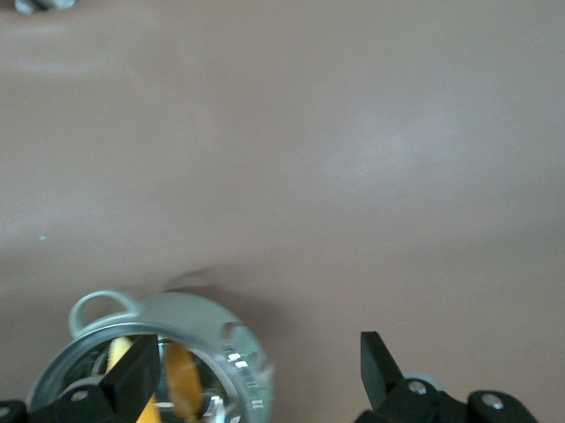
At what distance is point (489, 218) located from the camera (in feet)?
1.540

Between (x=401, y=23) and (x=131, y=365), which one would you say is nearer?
(x=131, y=365)

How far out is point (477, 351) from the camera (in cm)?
47.3

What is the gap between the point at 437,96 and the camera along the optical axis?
18.41 inches

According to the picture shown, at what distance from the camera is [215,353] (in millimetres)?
348

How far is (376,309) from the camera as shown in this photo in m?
0.475

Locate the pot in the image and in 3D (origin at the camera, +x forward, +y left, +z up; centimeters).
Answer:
(243, 357), at (37.8, 4.6, -16.1)

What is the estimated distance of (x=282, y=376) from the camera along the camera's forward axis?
0.479 m

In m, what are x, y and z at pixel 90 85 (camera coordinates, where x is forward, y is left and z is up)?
(0.476, 0.273, 0.180)

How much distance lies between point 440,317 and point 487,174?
210 millimetres

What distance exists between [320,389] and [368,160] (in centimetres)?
32.8

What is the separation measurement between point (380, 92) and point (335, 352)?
0.366m

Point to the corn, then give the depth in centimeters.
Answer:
(182, 380), 38.9 centimeters

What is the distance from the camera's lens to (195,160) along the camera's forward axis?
0.475 meters

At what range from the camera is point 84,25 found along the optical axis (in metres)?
0.473

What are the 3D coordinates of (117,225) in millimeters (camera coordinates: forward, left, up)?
(479, 235, -17)

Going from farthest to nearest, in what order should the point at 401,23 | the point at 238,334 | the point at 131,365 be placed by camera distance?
1. the point at 401,23
2. the point at 238,334
3. the point at 131,365

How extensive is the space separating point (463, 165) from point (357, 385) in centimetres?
34.1
